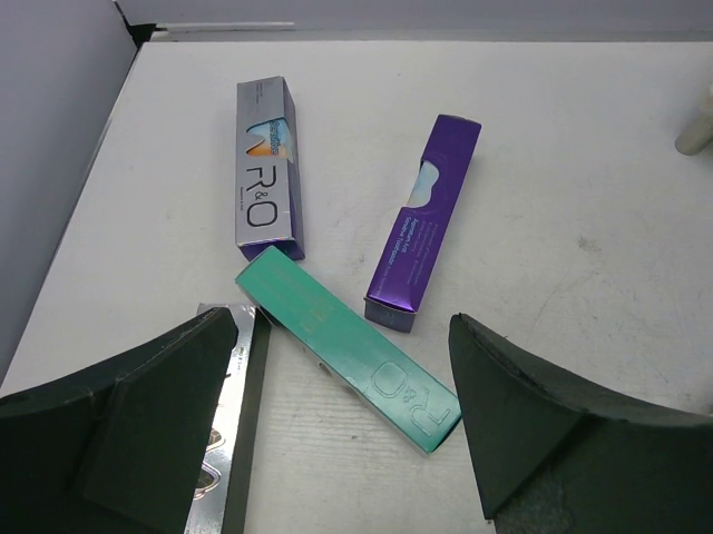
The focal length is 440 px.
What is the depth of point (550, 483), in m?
0.073
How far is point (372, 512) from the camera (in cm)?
29.7
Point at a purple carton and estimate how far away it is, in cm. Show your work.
Pixel: (407, 261)
Edges: (399, 213), (446, 229)
Size in pixels = √((446 - 399)² + (229 - 213)²) = 50 px
Physical size ≈ 3.9 cm
Depth = focal length · physical size / size in pixels = 440 · 3.9 / 50 = 34.3 cm
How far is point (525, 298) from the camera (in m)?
0.357
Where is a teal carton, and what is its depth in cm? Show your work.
Pixel: (354, 353)
Edges: (251, 264), (449, 431)
Size in pixels = √((449 - 251)² + (431 - 264)²) = 259 px
Physical size ≈ 18.3 cm
Depth = focal length · physical size / size in pixels = 440 · 18.3 / 259 = 31.1 cm
